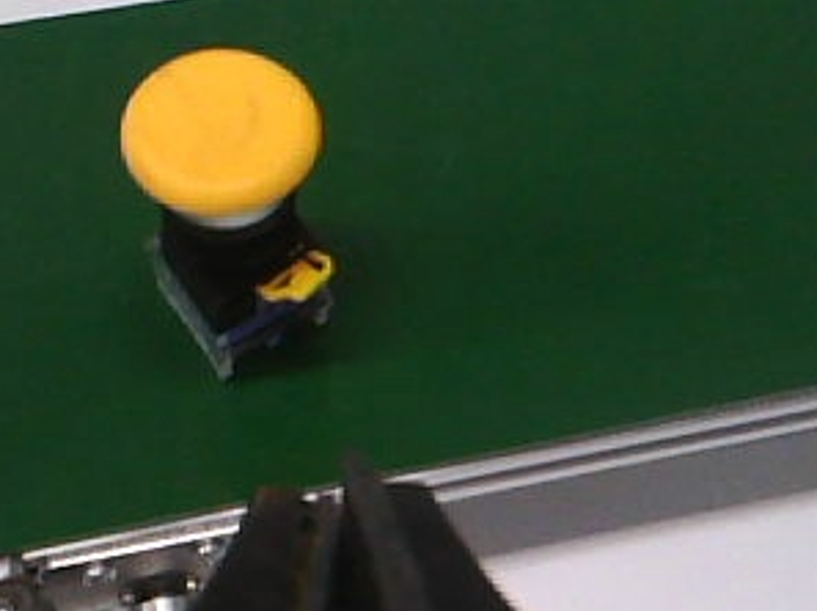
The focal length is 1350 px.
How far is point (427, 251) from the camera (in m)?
0.33
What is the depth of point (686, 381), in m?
0.31
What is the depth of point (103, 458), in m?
0.30
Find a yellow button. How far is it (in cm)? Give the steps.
Location: (224, 133)
Edges: (122, 133), (320, 133)
Span in pixels = 320 - 122 = 198 px
Real span ≈ 3.8 cm
Depth = focal length · real span / span in pixels = 1350 · 3.8 / 198 = 25.9 cm
